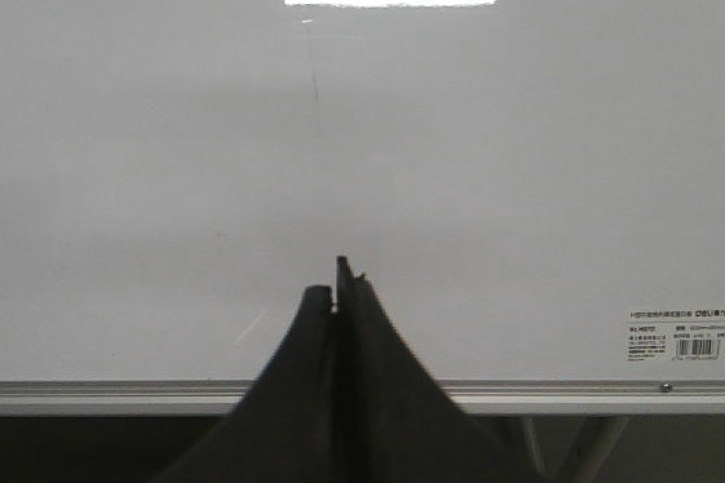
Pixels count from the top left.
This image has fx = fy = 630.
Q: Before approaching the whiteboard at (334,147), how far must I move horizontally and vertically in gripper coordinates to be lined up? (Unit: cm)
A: Go 0.2 cm left and 3.0 cm down.
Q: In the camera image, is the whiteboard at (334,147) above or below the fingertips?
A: The whiteboard at (334,147) appears above the fingertips in the camera image.
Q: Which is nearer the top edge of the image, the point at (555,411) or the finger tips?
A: The finger tips are closer to the top edge than the point at (555,411).
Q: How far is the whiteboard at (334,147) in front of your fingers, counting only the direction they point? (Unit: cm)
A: That'd be 18.7 cm.
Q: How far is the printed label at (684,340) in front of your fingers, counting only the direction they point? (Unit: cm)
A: That'd be 16.7 cm.
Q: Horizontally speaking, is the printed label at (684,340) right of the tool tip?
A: Yes.
